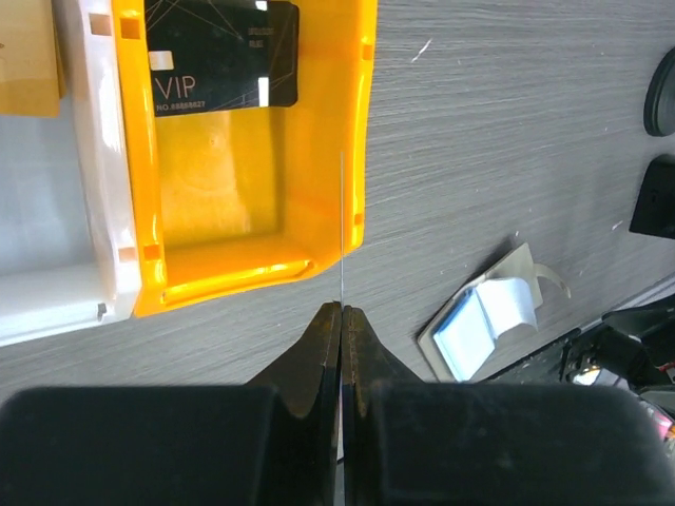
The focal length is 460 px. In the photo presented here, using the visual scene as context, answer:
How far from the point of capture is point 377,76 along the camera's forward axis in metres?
0.33

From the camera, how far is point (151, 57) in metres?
0.22

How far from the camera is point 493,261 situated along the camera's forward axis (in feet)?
1.60

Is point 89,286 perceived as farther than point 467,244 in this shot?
No

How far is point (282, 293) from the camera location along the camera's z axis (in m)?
0.35

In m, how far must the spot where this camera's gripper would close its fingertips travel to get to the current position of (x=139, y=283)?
0.10

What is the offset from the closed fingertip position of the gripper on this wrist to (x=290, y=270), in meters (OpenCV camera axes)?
(-0.030, -0.008, 0.140)

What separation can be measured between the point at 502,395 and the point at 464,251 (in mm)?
436

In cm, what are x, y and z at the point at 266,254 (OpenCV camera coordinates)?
(-4.5, 0.1, 29.3)

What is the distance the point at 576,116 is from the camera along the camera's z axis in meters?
0.48

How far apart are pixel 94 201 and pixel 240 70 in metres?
0.10

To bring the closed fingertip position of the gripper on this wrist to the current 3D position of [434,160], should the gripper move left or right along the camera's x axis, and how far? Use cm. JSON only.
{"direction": "right", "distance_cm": 8.3}

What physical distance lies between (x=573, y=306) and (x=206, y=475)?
698mm

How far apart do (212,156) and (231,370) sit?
16.2 cm

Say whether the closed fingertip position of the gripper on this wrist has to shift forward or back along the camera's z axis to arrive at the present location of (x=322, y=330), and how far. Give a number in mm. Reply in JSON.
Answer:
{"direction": "back", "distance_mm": 37}

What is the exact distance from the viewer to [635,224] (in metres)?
0.65

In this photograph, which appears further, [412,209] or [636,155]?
[636,155]

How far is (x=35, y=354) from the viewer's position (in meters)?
0.27

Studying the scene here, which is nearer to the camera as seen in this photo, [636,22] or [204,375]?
[204,375]

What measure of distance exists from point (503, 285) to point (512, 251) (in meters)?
0.04

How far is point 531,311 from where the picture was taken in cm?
48.9

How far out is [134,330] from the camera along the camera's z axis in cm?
29.3

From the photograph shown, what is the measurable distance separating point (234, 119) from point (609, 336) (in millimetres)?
666

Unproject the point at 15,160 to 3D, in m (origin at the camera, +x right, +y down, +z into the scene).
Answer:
(-0.160, -0.046, 0.227)

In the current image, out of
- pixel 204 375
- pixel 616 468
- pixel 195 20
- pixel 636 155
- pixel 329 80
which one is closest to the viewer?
pixel 616 468

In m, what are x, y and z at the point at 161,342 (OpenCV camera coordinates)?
(-0.117, 0.060, 0.306)

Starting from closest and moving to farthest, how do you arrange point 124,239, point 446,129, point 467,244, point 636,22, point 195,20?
1. point 124,239
2. point 195,20
3. point 446,129
4. point 467,244
5. point 636,22
